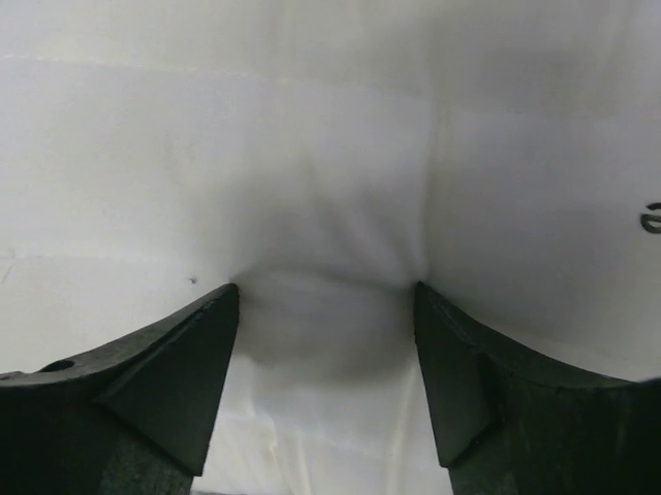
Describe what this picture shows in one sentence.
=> Two dark gripper fingers are positioned at a pale, creased, fabric-like surface that fills the view, with part of a dark mark at the right edge.
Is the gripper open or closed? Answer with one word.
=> Open
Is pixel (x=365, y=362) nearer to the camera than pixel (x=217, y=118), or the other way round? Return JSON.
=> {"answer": "pixel (x=217, y=118)"}
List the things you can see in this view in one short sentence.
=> I can see two dark gripper fingers, a pale creased sheet of material, and part of a dark printed mark at the right edge.
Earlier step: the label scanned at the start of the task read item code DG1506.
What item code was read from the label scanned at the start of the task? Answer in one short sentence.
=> The item code was DG1506.
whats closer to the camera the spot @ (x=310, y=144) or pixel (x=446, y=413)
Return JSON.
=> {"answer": "pixel (x=446, y=413)"}
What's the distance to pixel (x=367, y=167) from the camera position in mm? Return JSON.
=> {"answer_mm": 123}
